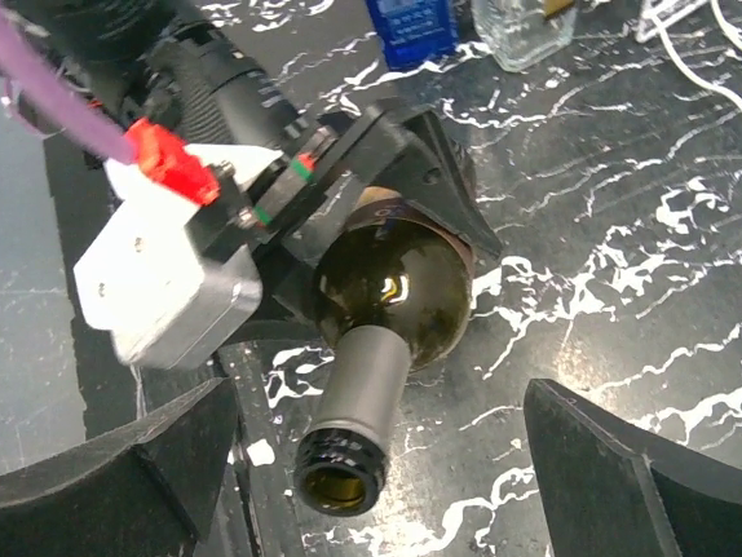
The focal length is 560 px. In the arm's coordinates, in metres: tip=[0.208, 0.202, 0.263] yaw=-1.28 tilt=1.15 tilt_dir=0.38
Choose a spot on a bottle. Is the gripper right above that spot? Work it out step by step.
Bottle: pixel (396, 268)
Spot straight below the gripper: (401, 401)
Error right in the image ≈ -0.008 m
Error up in the image ≈ 0.060 m
Image right, in the arm's axes = (cos(yaw), sin(yaw)) = (cos(-1.28), sin(-1.28)) = (0.287, -0.958)
Image up, in the arm's axes = (-sin(yaw), cos(yaw)) = (0.958, 0.287)
Move = error right × image right + error up × image up = -0.008 × (0.287, -0.958) + 0.060 × (0.958, 0.287) = (0.055, 0.025) m
Target = tip + move = (0.208, 0.202) + (0.055, 0.025) = (0.263, 0.227) m
Length of the move = √(0.055² + 0.025²) = 0.060 m
Lined up (within 0.02 m)? 0.060 ≥ 0.02, so no
